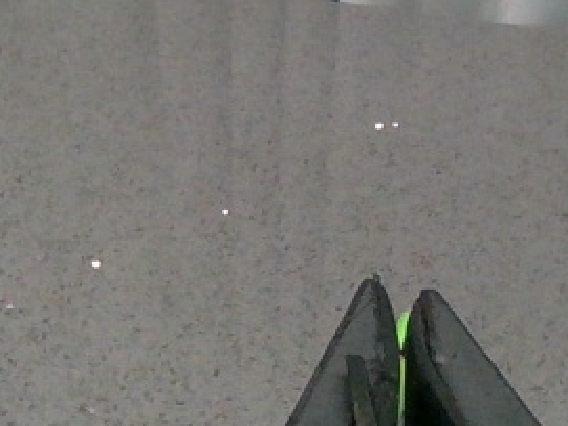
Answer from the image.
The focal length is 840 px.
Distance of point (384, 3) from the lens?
approx. 71.6 cm
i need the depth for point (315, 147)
approx. 52.7 cm
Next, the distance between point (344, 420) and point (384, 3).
approx. 67.5 cm
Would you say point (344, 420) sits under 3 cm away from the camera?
no
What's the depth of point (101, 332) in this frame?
approx. 40.0 cm
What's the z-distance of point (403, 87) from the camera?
approx. 59.2 cm
